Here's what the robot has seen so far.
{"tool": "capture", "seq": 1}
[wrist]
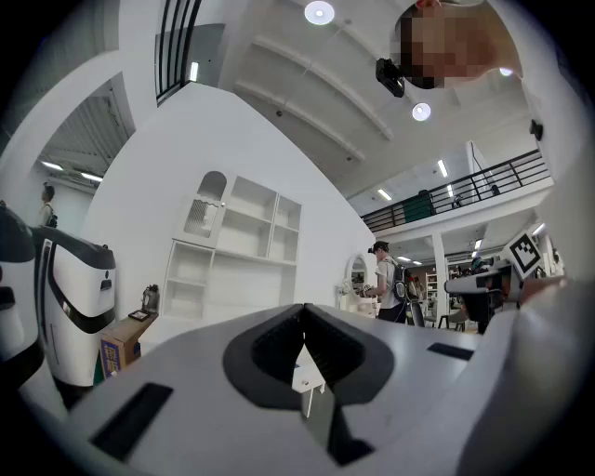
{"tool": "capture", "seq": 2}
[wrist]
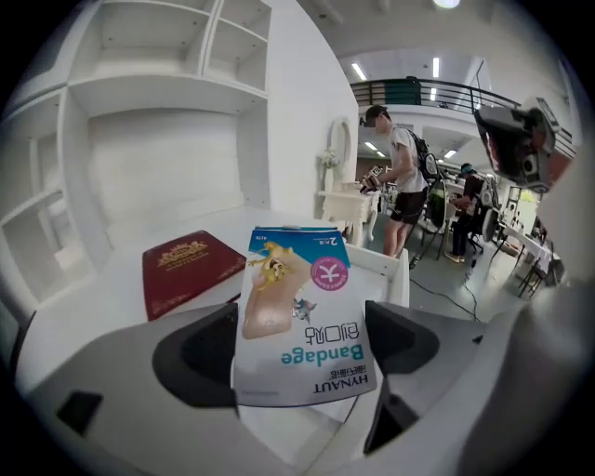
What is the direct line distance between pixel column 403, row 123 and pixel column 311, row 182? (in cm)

353cm

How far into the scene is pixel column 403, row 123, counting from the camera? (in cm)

244cm

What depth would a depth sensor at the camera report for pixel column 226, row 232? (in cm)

43cm

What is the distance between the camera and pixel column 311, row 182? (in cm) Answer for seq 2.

125cm

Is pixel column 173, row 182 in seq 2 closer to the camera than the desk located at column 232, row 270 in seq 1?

yes

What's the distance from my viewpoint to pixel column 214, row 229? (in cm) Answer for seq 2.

45cm

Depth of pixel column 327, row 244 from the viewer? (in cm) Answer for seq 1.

184cm

